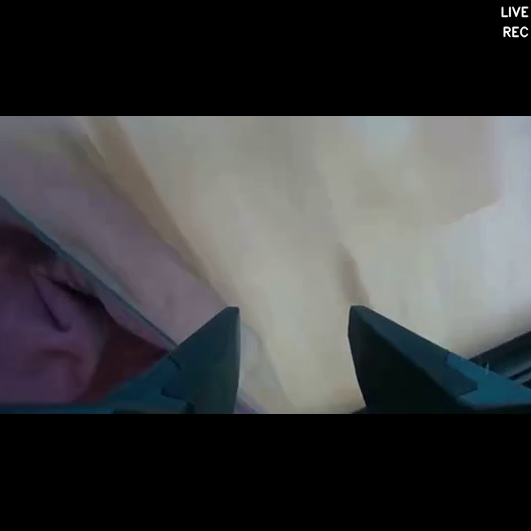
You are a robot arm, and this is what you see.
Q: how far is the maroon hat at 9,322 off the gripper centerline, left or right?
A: left: 12.3 cm
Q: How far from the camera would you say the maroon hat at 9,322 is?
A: 16.0 cm
